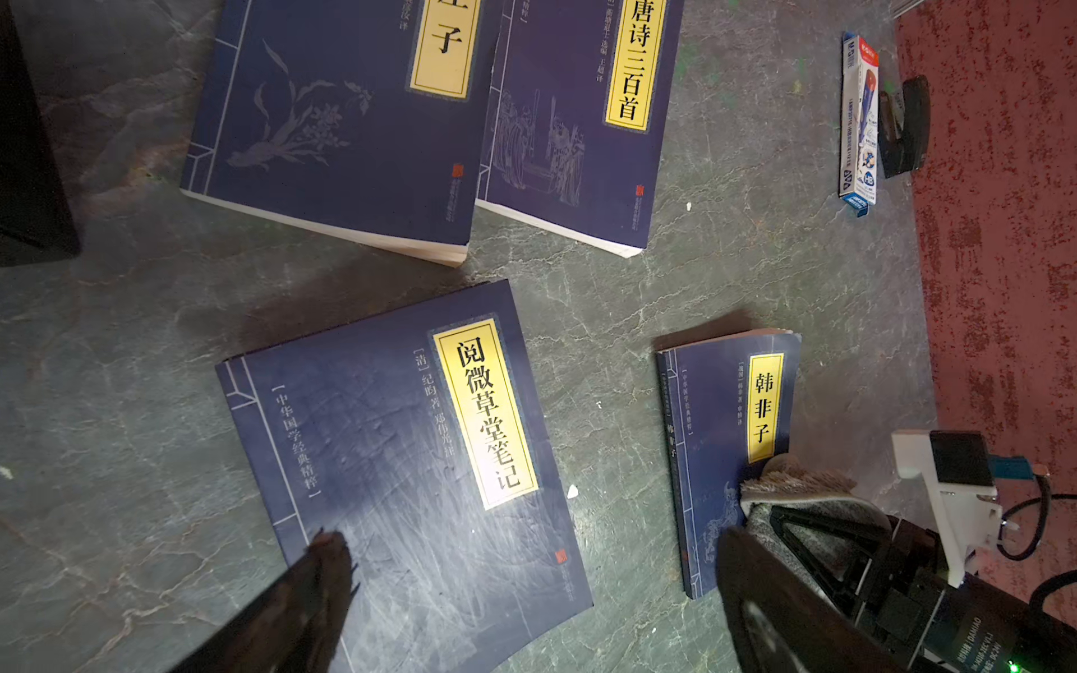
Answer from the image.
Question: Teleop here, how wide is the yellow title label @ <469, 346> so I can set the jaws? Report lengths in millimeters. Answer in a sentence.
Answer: The width of the yellow title label @ <469, 346> is 29 mm.

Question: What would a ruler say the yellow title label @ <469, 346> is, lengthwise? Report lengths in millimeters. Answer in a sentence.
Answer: At full length, the yellow title label @ <469, 346> measures close to 89 mm.

